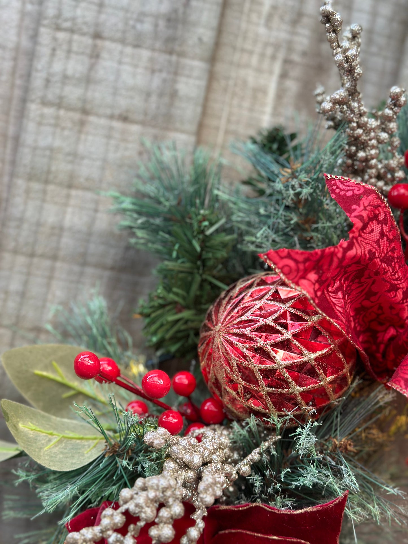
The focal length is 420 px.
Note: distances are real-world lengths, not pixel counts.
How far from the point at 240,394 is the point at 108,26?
487 millimetres

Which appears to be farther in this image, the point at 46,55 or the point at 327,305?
the point at 46,55

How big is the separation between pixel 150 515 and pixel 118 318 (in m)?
0.35

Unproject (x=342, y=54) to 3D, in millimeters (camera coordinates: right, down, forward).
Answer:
(120, -188, 365)

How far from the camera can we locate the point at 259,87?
59cm

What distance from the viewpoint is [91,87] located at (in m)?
0.56

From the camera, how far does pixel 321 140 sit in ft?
1.72

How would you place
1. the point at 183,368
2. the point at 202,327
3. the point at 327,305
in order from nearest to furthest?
the point at 327,305
the point at 202,327
the point at 183,368

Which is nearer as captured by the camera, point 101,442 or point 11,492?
point 101,442

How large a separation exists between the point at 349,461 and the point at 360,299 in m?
0.18

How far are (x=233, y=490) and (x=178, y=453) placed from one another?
0.39 feet

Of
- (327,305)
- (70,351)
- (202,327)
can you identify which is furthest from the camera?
(70,351)

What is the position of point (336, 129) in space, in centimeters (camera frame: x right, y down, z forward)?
(13, -14, 42)

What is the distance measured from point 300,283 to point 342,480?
7.2 inches

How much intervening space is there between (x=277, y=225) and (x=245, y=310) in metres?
0.15

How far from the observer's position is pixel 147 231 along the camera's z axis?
0.53 metres

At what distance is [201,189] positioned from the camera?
52 centimetres

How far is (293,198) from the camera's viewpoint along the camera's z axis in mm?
435

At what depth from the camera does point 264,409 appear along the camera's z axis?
344 mm

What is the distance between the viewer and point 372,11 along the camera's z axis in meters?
0.58

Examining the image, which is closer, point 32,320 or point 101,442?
point 101,442

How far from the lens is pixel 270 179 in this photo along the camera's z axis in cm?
52

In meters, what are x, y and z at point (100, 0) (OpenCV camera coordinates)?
(-0.13, -0.35, 0.54)
